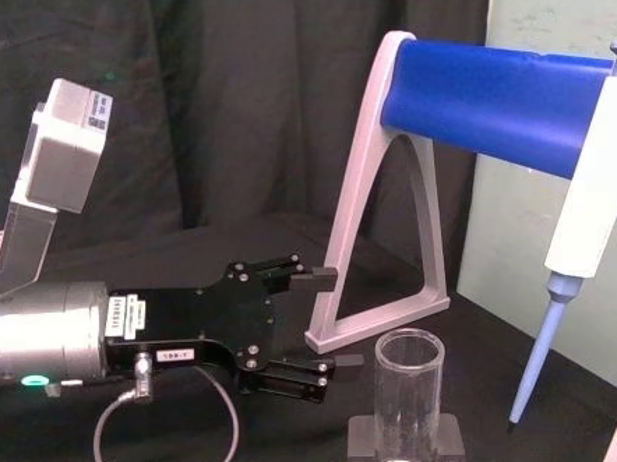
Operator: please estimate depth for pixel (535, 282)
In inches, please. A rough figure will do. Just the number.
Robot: 35
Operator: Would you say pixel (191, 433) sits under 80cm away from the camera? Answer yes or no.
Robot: yes
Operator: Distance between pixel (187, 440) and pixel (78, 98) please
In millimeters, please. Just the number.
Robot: 269
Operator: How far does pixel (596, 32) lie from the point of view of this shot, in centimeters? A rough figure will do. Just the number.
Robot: 70
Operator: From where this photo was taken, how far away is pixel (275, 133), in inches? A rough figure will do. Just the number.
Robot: 32
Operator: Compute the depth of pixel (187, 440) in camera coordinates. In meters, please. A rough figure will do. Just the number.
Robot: 0.41
